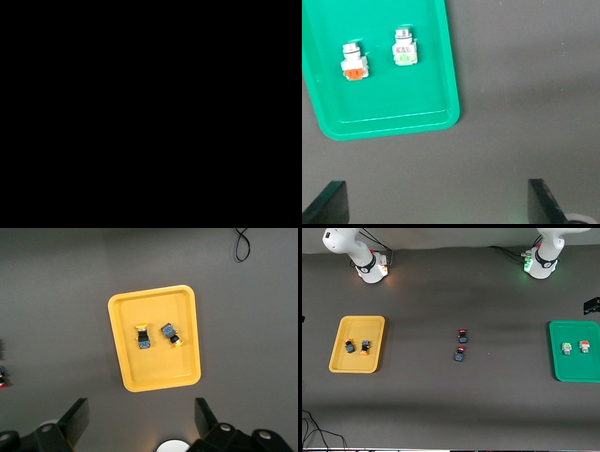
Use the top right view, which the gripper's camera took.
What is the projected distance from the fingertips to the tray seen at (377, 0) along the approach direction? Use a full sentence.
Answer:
For the fingertips to be even with the tray seen at (377, 0), the arm must advance 0.376 meters.
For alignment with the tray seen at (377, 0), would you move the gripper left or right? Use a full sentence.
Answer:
To center on the tray seen at (377, 0), the arm must translate left.
